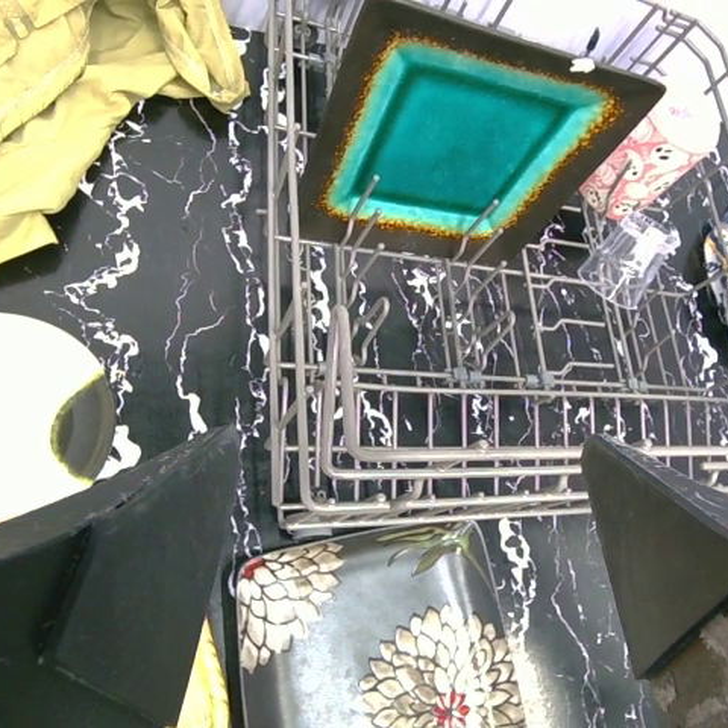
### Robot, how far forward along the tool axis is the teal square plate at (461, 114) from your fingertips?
About 12 inches.

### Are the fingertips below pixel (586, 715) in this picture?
No.

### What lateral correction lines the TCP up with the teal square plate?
1 inch right.

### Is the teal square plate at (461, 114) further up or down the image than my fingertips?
In the image, the teal square plate at (461, 114) appears further up.

